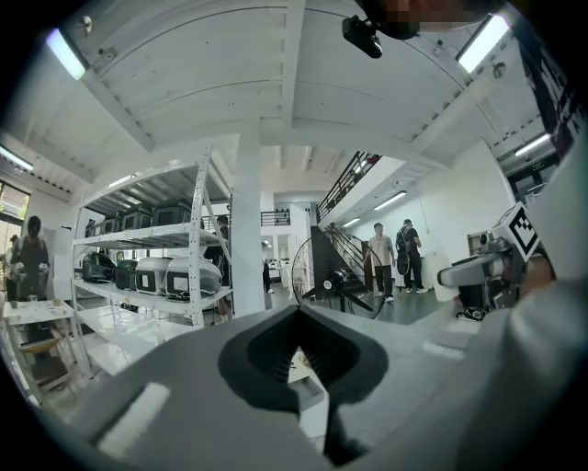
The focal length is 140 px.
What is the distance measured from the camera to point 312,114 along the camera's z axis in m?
1.275

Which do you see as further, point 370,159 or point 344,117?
point 370,159

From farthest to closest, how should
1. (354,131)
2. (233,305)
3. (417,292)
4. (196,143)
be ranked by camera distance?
(417,292)
(354,131)
(196,143)
(233,305)

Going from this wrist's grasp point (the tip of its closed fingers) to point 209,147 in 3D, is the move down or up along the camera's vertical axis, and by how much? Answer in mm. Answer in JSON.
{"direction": "up", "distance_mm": 603}

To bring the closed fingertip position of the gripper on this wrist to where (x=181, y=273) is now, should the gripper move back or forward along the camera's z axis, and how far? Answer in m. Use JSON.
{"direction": "forward", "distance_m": 0.559}

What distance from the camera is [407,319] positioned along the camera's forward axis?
1.387 m

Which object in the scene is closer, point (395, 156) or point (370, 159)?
point (395, 156)

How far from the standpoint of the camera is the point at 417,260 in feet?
7.385

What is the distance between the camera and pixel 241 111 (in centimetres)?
116.3

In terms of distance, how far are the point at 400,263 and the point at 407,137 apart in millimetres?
2410

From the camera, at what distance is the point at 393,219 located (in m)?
3.360

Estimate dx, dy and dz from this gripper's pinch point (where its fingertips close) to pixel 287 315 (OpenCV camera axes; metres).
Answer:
(-0.013, 0.002, -0.020)

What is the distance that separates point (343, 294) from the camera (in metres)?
0.936

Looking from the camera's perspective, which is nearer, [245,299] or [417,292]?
[245,299]

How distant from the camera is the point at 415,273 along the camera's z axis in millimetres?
2250

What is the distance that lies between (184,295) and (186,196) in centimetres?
86.3

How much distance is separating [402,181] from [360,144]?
207.7 centimetres

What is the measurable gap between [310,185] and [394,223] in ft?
13.523

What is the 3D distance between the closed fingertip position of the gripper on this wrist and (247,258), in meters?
0.997

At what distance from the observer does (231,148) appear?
1408mm

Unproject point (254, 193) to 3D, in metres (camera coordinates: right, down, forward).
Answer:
(-0.346, -0.367, 1.123)

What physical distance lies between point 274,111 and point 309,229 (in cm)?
229.1

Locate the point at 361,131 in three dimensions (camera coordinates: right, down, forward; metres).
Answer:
(0.863, -1.370, 1.436)

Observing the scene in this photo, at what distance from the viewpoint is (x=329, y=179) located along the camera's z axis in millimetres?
6300

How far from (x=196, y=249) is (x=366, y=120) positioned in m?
2.149

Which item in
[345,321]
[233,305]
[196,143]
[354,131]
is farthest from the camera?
[354,131]

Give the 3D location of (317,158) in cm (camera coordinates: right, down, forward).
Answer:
(97.1, -335.9, 545.5)
